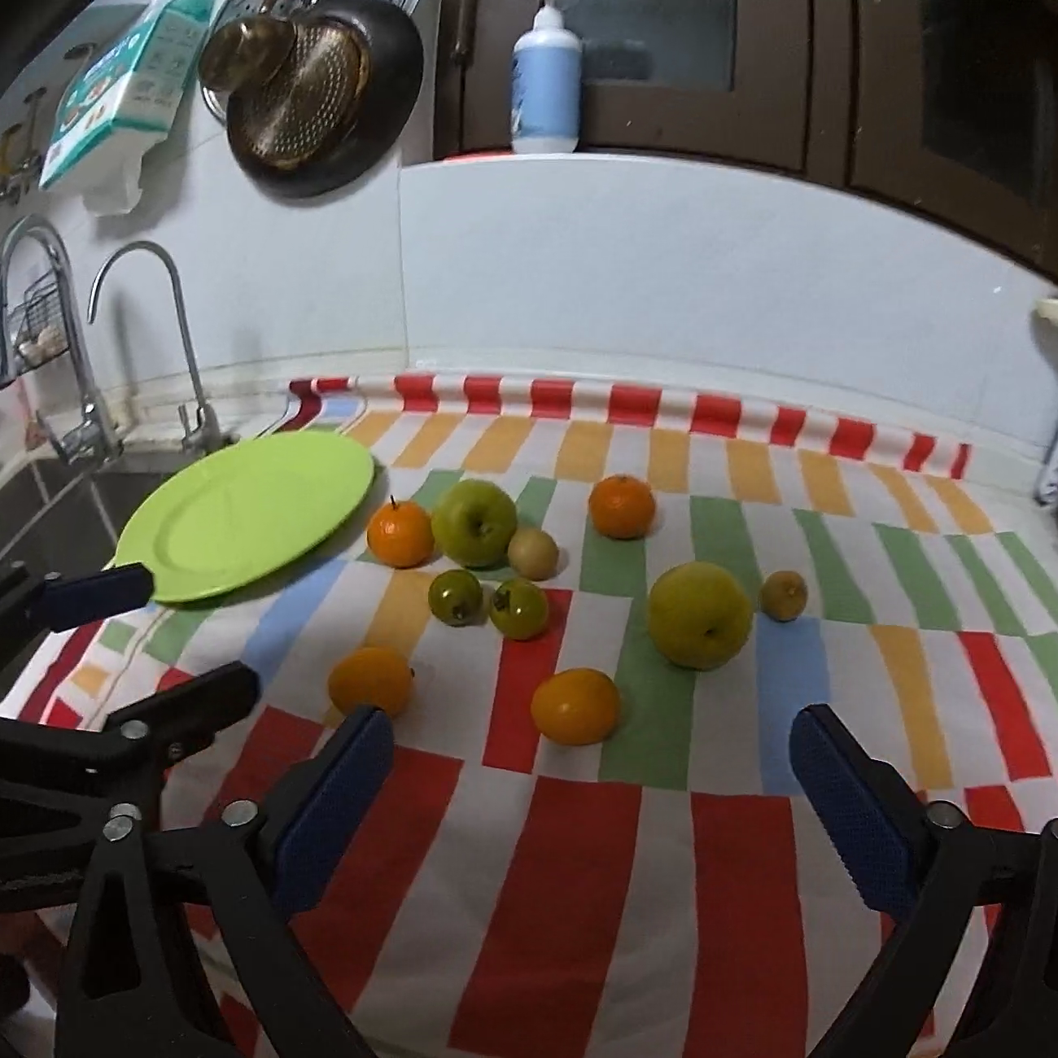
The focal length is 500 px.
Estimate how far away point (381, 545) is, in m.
0.267
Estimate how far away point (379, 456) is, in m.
0.387
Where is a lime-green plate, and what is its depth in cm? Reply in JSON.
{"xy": [242, 512], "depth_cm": 31.2}
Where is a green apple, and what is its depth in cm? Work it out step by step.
Pixel: (699, 611)
Edges: (700, 561), (700, 669)
Span in pixels = 669 − 561 = 108 px
Physical span ≈ 4.9 cm
Depth = focal length × physical span / span in pixels = 500 × 4.9 / 108 = 22.7 cm
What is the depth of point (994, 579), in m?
0.294
